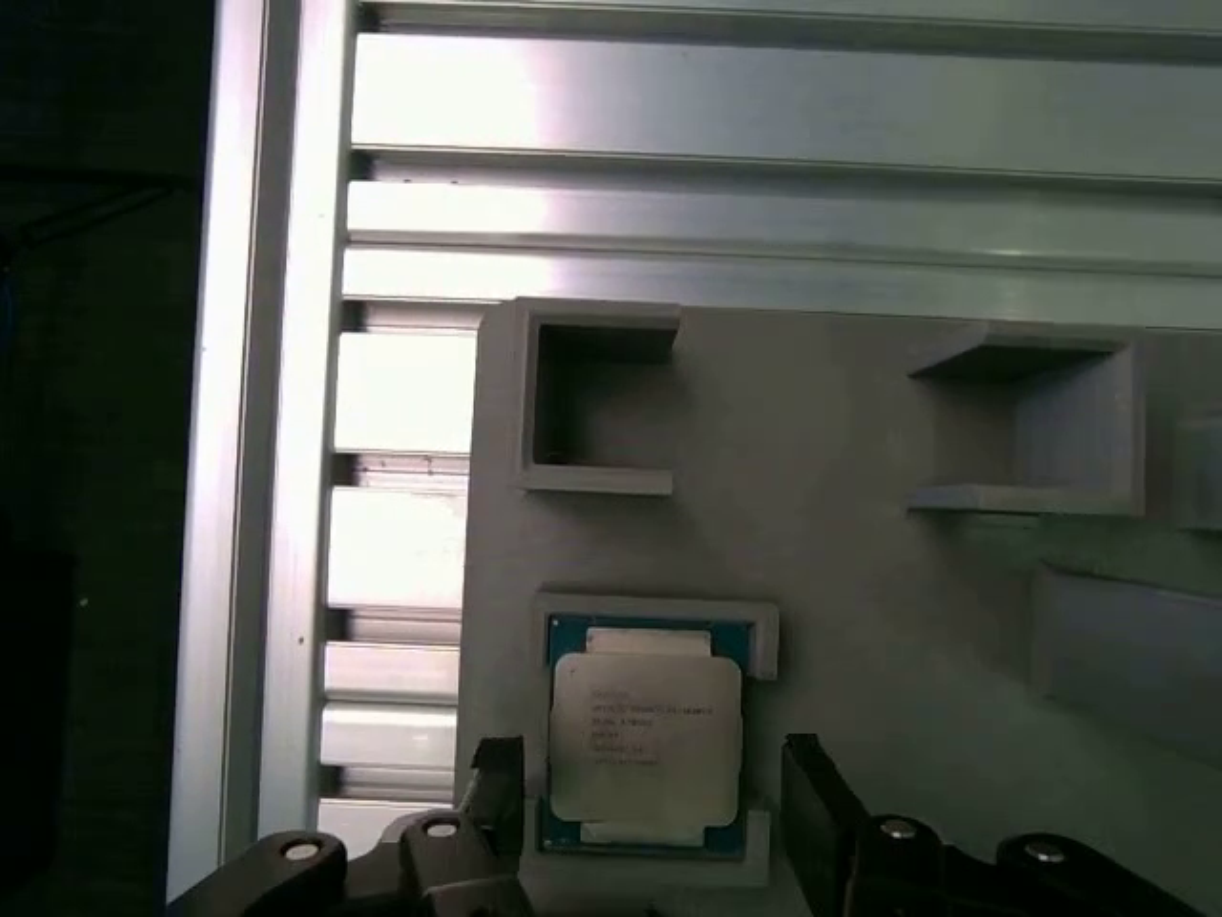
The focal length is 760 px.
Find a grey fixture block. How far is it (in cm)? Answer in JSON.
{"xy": [1066, 390], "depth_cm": 16.6}
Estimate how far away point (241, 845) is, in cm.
19.3
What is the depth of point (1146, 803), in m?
0.19
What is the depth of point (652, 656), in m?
0.17
